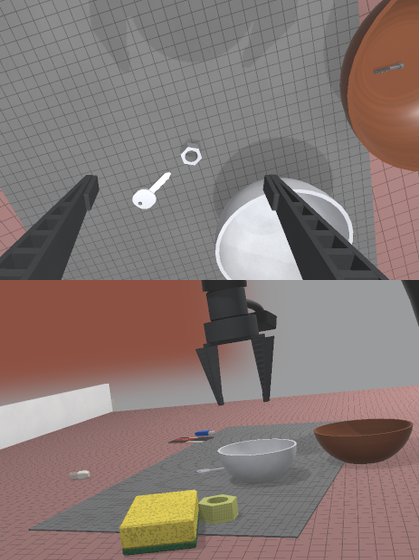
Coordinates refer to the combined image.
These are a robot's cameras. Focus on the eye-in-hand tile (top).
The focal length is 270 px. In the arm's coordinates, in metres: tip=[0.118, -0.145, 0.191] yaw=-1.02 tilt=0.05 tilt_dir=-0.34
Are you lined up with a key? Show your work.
Key: at (149, 193)
Going straight down, the gripper lands at: (175, 114)
Offset right in the picture: about -0.024 m
Offset up in the picture: about -0.076 m
Picture right, in the arm's axes = (cos(yaw), sin(yaw)) = (cos(-1.02), sin(-1.02)) = (0.523, -0.852)
Picture up, in the arm's axes = (-sin(yaw), cos(yaw)) = (0.852, 0.523)
Move = offset right * picture right + offset up * picture up = -0.024 * (0.523, -0.852) + (-0.076) * (0.852, 0.523) = (-0.077, -0.019) m
Goal = tip + move = (0.118, -0.145) + (-0.077, -0.019) = (0.041, -0.164) m
Length of the move = sqrt((-0.077)^2 + (-0.019)^2) = 0.079 m
Lined up (within 0.02 m)? 0.079 >= 0.02, so no
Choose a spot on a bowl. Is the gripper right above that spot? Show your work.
Bowl: at (264, 241)
Going straight down, the gripper lands at: (175, 114)
Offset right in the picture: about 0.083 m
Offset up in the picture: about -0.130 m
Picture right, in the arm's axes = (cos(yaw), sin(yaw)) = (cos(-1.02), sin(-1.02)) = (0.523, -0.852)
Picture up, in the arm's axes = (-sin(yaw), cos(yaw)) = (0.852, 0.523)
Move = offset right * picture right + offset up * picture up = 0.083 * (0.523, -0.852) + (-0.130) * (0.852, 0.523) = (-0.067, -0.139) m
Goal = tip + move = (0.118, -0.145) + (-0.067, -0.139) = (0.051, -0.284) m
Length of the move = sqrt((-0.067)^2 + (-0.139)^2) = 0.154 m
Lined up (within 0.02 m)? 0.154 >= 0.02, so no
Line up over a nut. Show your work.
Nut: at (192, 159)
Going straight down, the gripper lands at: (175, 114)
Offset right in the picture: about 0.015 m
Offset up in the picture: about -0.041 m
Picture right, in the arm's axes = (cos(yaw), sin(yaw)) = (cos(-1.02), sin(-1.02)) = (0.523, -0.852)
Picture up, in the arm's axes = (-sin(yaw), cos(yaw)) = (0.852, 0.523)
Move = offset right * picture right + offset up * picture up = 0.015 * (0.523, -0.852) + (-0.041) * (0.852, 0.523) = (-0.027, -0.034) m
Goal = tip + move = (0.118, -0.145) + (-0.027, -0.034) = (0.091, -0.179) m
Length of the move = sqrt((-0.027)^2 + (-0.034)^2) = 0.043 m
Already lined up (within 0.02 m)? 0.043 >= 0.02, so no
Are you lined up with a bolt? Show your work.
Bolt: at (390, 68)
Going straight down, the gripper lands at: (175, 114)
Offset right in the picture: about 0.167 m
Offset up in the picture: about 0.036 m
Picture right, in the arm's axes = (cos(yaw), sin(yaw)) = (cos(-1.02), sin(-1.02)) = (0.523, -0.852)
Picture up, in the arm's axes = (-sin(yaw), cos(yaw)) = (0.852, 0.523)
Move = offset right * picture right + offset up * picture up = 0.167 * (0.523, -0.852) + 0.036 * (0.852, 0.523) = (0.118, -0.123) m
Goal = tip + move = (0.118, -0.145) + (0.118, -0.123) = (0.236, -0.268) m
Length of the move = sqrt(0.118^2 + (-0.123)^2) = 0.170 m
Lined up (within 0.02 m)? 0.170 >= 0.02, so no
